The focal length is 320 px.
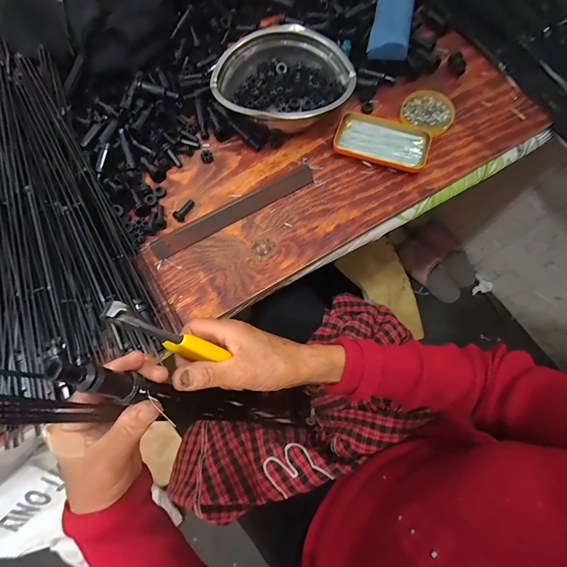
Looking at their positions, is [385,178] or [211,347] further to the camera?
[385,178]

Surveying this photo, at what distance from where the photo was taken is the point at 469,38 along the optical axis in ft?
1.96

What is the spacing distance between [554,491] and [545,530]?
0.076ft

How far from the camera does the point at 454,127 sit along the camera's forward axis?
1.757 feet

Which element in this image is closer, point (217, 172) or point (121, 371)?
point (121, 371)

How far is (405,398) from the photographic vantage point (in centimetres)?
34.2

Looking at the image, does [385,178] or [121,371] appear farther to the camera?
[385,178]

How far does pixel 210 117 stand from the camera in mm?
541

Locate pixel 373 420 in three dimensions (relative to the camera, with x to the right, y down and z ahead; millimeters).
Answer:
(128, 195, 457)

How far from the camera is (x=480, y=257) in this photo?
121.8 centimetres

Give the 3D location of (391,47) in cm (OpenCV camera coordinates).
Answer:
(17.0, -37.2, 50.7)

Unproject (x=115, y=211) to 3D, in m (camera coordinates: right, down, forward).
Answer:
(-0.247, -0.106, 0.473)

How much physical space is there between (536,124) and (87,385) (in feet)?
2.41

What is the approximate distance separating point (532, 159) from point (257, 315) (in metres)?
0.78

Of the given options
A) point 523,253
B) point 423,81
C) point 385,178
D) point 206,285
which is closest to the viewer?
point 206,285

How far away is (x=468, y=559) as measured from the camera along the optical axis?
0.640 feet

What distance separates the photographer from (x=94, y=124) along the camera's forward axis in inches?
20.54

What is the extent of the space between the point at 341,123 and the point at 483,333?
1053mm

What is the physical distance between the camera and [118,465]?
0.789ft

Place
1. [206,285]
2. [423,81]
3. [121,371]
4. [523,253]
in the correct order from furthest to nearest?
[523,253]
[423,81]
[206,285]
[121,371]

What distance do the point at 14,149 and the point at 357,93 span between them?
0.54 m

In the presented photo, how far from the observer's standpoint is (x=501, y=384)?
302 mm

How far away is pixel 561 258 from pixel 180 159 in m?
1.06
